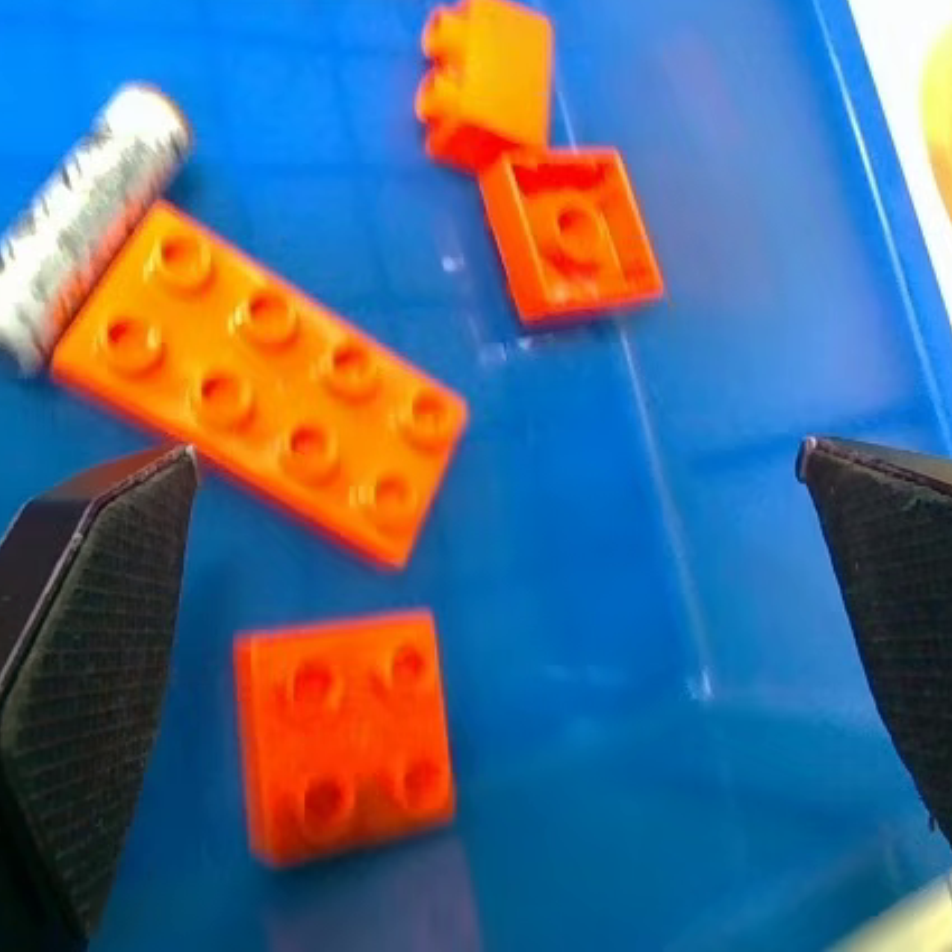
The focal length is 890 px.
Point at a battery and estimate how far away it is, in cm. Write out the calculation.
Position in the image: (68, 227)
Endpoints: (33, 195), (115, 250)
Size in pixels = √((115 − 33)² + (250 − 195)²) = 99 px
True size ≈ 1.4 cm
Depth = focal length × true size / size in pixels = 890 × 1.4 / 99 = 12.6 cm
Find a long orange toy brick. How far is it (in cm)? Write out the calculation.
Position in the image: (260, 381)
Endpoints: (97, 283), (440, 481)
Size in pixels = √((440 − 97)² + (481 − 283)²) = 396 px
True size ≈ 6.3 cm
Depth = focal length × true size / size in pixels = 890 × 6.3 / 396 = 14.2 cm
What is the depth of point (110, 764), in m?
0.074
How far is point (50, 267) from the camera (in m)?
0.124
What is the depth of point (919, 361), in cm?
13.8
